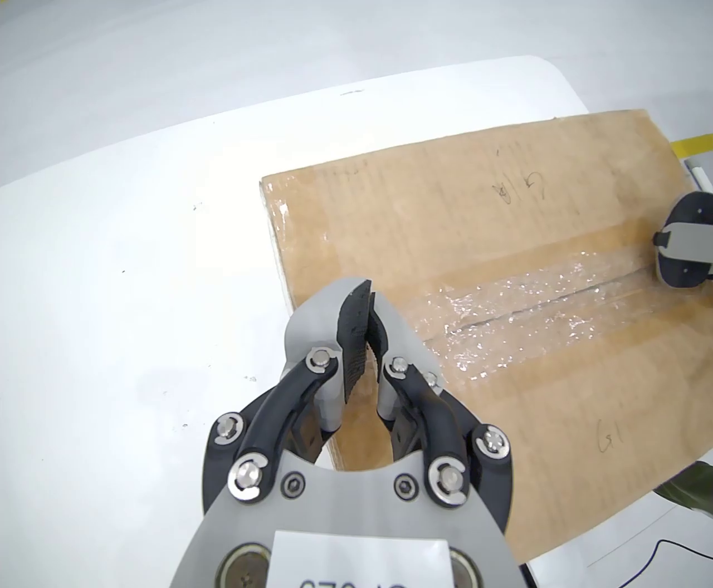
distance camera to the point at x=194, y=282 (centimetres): 30.4
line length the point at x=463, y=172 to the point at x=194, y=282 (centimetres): 29.1
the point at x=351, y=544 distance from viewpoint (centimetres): 5.0
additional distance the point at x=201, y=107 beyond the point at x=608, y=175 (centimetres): 88.0
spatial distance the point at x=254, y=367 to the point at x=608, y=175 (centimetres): 34.3
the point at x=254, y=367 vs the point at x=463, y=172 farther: point at x=254, y=367
